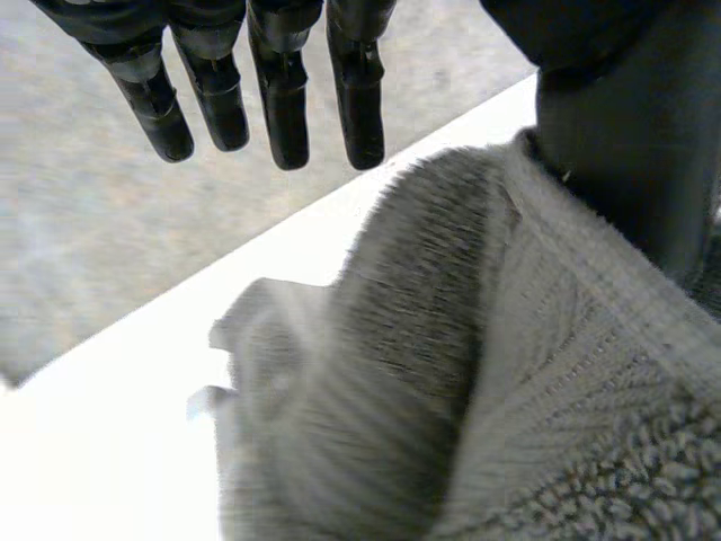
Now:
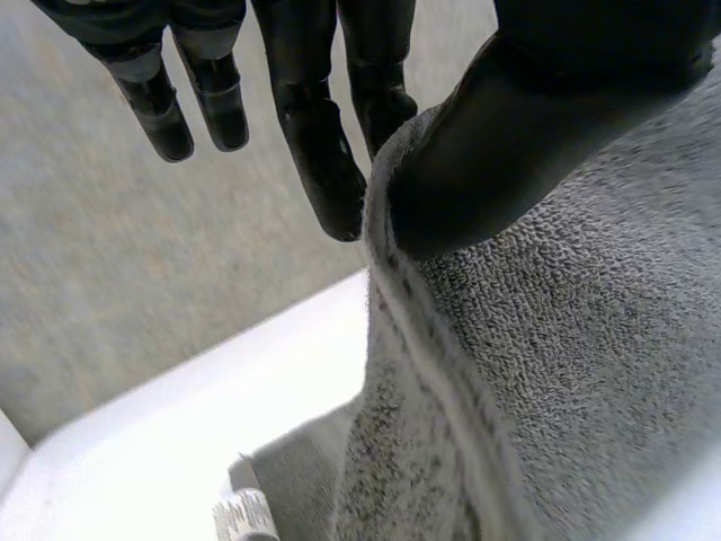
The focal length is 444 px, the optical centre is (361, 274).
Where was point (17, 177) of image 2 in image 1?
out of view
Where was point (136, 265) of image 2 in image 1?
[97, 192]
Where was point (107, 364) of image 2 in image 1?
[82, 300]
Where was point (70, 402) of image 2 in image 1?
[49, 342]
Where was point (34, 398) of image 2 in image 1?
[10, 339]
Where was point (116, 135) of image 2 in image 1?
[49, 41]
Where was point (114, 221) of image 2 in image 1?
[64, 143]
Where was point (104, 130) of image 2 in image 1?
[32, 35]
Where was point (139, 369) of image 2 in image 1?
[116, 303]
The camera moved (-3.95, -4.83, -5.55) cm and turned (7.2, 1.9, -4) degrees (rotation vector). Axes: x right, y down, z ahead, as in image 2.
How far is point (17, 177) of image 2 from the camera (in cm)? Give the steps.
Same point in image 1: out of view, so can't triangulate
Depth by eye ≈ 56.9 cm
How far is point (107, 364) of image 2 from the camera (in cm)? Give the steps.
Same point in image 1: (82, 300)
Lens distortion: small
With the camera's turn undone = (82, 300) rotated by (-7.2, -1.9, 4) degrees = (54, 337)
Disparity in x = 54 - 107 = -53 px
Pixels from centre = 54 - 361 = -307 px
Depth = (focal length * move right - pixels from centre * move ahead) / disparity = (444 * (-3.95) - (-307) * (-5.55)) / (-53) = (-1753.8 - 1703.85) / (-53) = -3457.65 / (-53) = 65.2 cm
